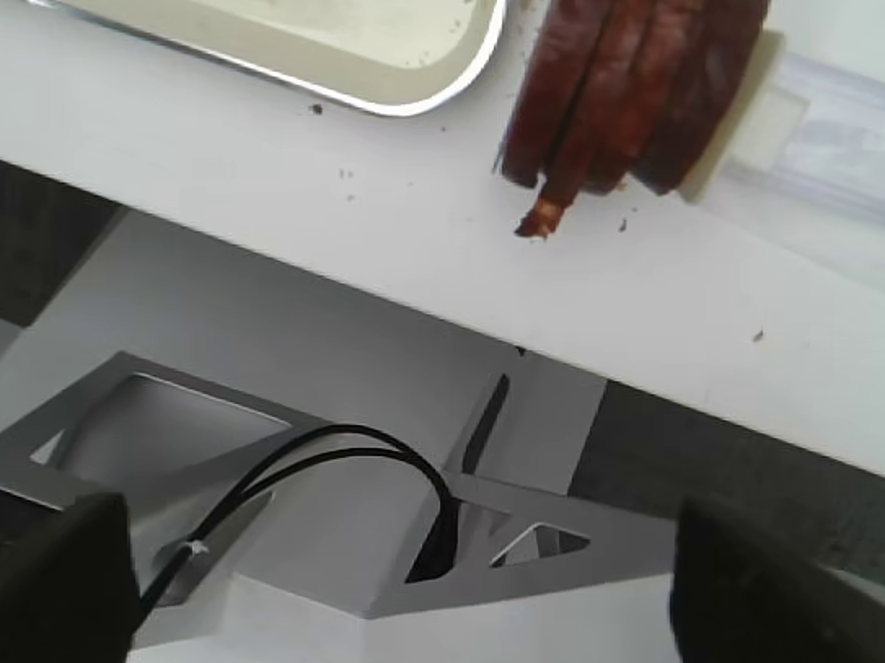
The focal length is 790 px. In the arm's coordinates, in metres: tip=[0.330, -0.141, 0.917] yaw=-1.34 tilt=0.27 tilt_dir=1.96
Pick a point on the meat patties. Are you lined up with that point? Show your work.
Meat patties: at (639, 79)
Spot straight below the gripper: (527, 255)
Gap right in the image ≈ 0.027 m
Gap up in the image ≈ 0.061 m
Image right, in the arm's axes = (cos(yaw), sin(yaw)) = (cos(-1.34), sin(-1.34)) = (0.229, -0.973)
Image up, in the arm's axes = (-sin(yaw), cos(yaw)) = (0.973, 0.229)
Move = gap right * image right + gap up * image up = 0.027 * (0.229, -0.973) + 0.061 * (0.973, 0.229) = (0.066, -0.012) m
New position = tip + move = (0.330, -0.141) + (0.066, -0.012) = (0.396, -0.153) m
Distance to move = sqrt(0.066^2 + (-0.012)^2) = 0.067 m
Lined up (within 0.02 m)? 0.067 >= 0.02, so no
